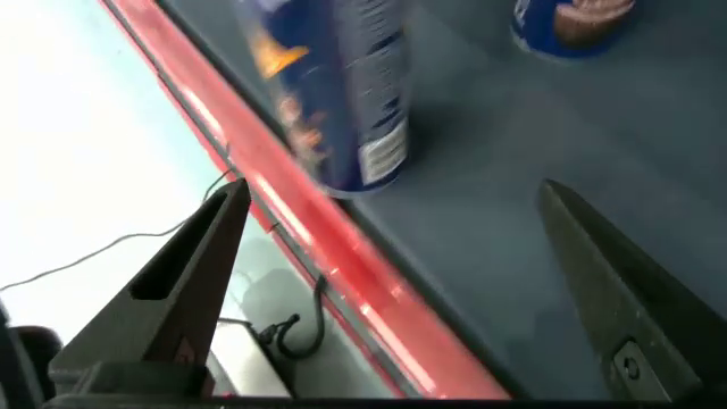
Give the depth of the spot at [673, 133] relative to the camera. 20.8 cm
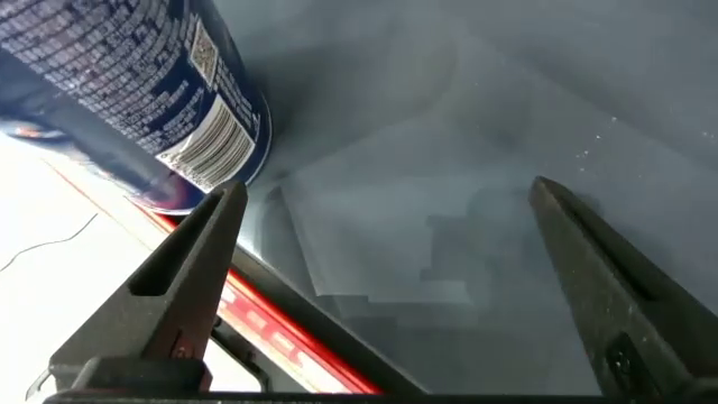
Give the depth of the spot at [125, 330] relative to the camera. 7.0 cm
